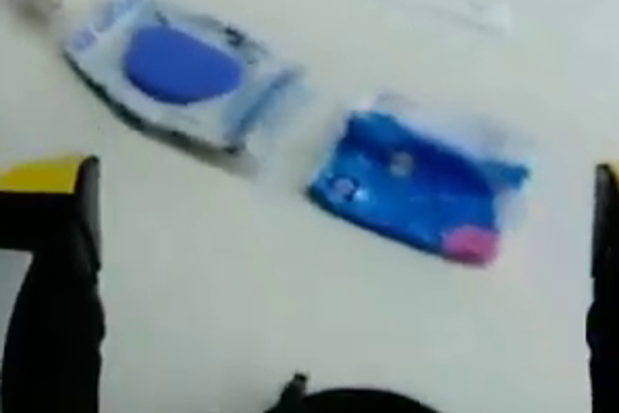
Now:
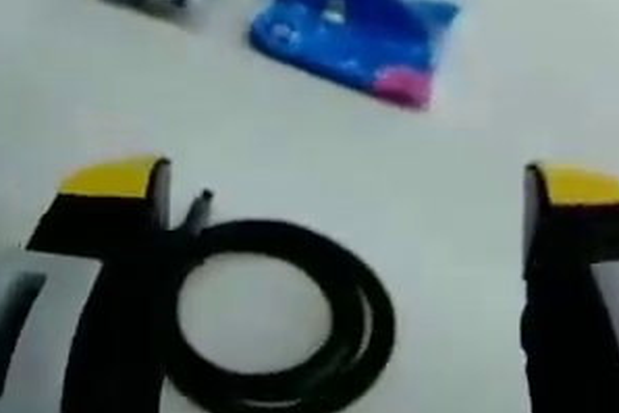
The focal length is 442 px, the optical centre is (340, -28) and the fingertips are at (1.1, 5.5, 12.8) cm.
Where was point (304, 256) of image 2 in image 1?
out of view
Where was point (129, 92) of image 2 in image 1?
[184, 253]
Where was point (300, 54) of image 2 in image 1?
[367, 215]
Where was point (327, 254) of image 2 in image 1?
[411, 412]
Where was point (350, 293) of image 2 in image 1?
out of view
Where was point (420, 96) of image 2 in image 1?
[487, 256]
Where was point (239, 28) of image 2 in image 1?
[298, 180]
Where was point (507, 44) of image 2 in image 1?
[561, 188]
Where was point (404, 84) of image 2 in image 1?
[471, 244]
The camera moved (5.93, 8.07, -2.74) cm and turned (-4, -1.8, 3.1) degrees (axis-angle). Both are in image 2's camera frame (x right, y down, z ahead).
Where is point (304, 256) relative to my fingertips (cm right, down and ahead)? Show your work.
In image 1: out of view, so can't triangulate
Estimated depth: about 17.6 cm
Right of the camera: about -1.7 cm
Down from the camera: about 13.4 cm
From the fingertips = (right, down, depth) - fingertips = (-1.7, 13.4, 17.6) - (1.1, 5.5, 12.8) = (-2.8, 7.9, 4.8) cm
Between the fingers? no
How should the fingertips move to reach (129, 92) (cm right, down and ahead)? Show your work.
In image 1: (184, 253)
Lens distortion: too large to triangulate
Estimated depth: about 25.7 cm
Right of the camera: about -13.8 cm
Down from the camera: about 7.9 cm
From the fingertips = (right, down, depth) - fingertips = (-13.8, 7.9, 25.7) - (1.1, 5.5, 12.8) = (-14.9, 2.4, 12.9) cm
Between the fingers? no
